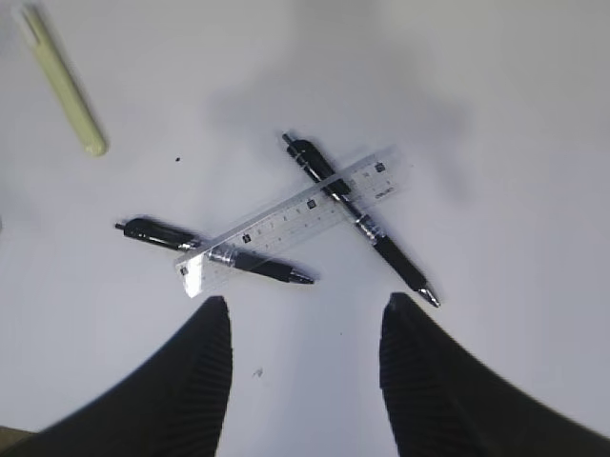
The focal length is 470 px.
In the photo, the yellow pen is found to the left of the gripper.
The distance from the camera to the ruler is 30.2 centimetres.
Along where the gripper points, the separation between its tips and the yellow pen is 27.8 centimetres.
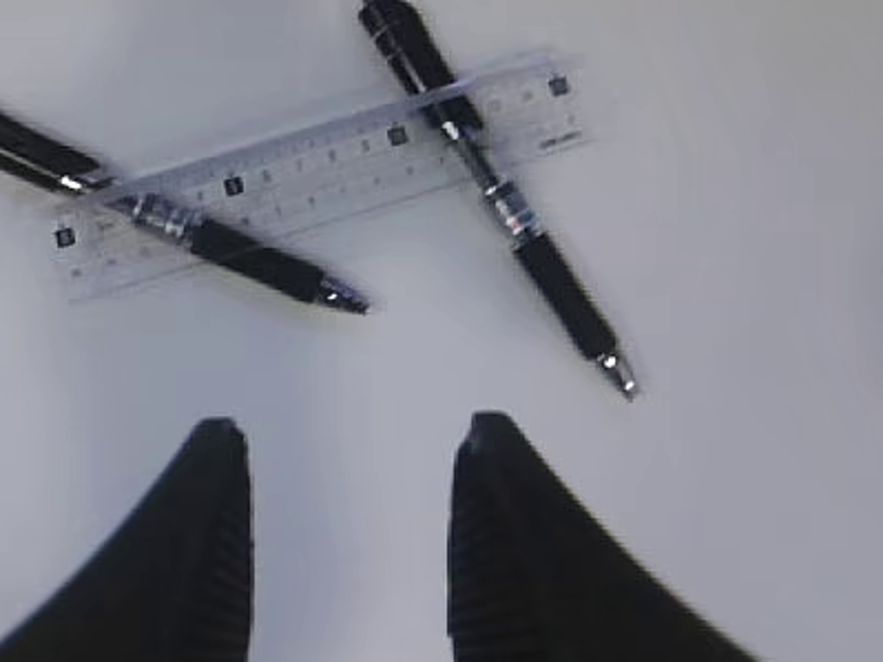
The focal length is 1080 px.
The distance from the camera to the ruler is 31.2 centimetres.
